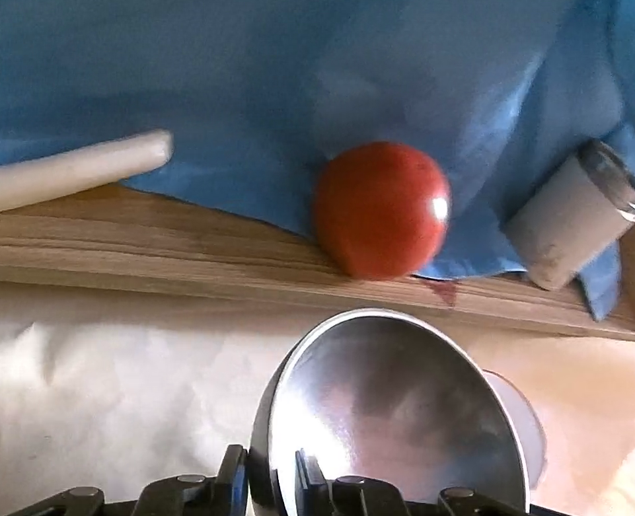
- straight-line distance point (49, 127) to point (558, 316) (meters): 0.352
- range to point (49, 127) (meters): 0.210
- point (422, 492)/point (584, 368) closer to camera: point (422, 492)
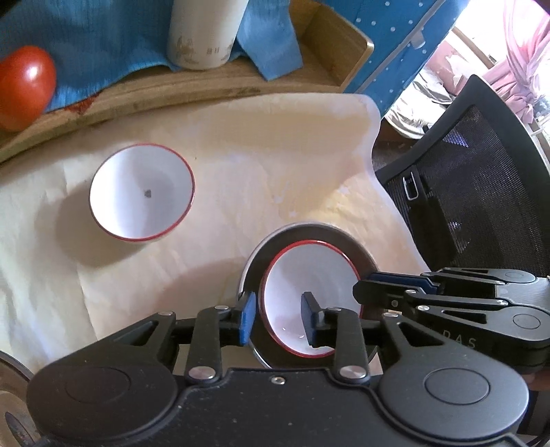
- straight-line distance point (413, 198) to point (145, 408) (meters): 0.631
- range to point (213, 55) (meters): 0.187
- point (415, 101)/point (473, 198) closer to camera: point (473, 198)
